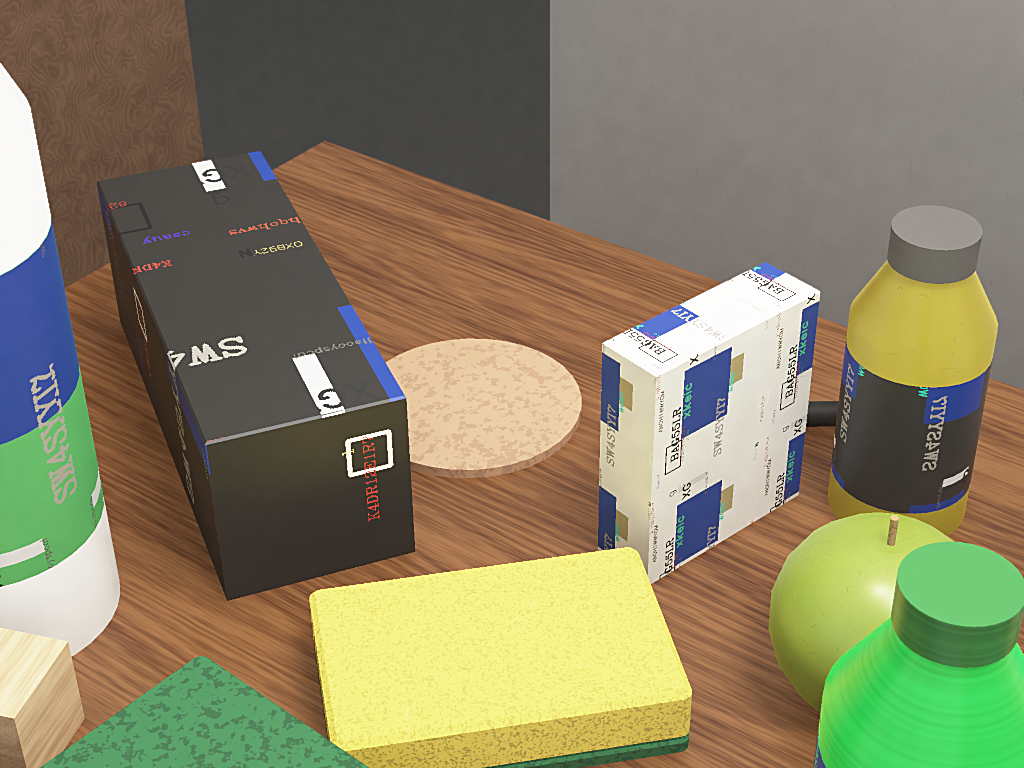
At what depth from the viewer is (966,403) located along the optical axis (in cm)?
59.9

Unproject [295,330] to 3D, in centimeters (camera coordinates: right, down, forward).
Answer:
(-7.8, -1.9, 62.5)

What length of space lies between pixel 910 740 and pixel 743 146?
0.638 metres

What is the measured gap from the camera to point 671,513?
0.603 metres

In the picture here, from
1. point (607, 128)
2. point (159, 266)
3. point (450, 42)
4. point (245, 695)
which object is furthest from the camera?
point (450, 42)

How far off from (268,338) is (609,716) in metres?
0.187

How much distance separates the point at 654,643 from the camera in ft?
1.817

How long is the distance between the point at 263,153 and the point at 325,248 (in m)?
1.416

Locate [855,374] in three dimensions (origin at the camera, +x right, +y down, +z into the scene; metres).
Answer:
(0.120, -0.003, 0.607)

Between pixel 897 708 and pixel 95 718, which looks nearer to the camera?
pixel 897 708

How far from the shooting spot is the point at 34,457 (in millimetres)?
542

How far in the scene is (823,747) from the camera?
43.8cm

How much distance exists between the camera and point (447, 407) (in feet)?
2.289

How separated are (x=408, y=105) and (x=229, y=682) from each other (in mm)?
1822

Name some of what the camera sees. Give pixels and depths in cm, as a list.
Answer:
- box [705, 417]: 59.1 cm

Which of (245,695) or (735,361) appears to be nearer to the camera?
(245,695)

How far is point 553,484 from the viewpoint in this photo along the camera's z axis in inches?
26.10

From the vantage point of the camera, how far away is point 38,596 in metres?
0.568
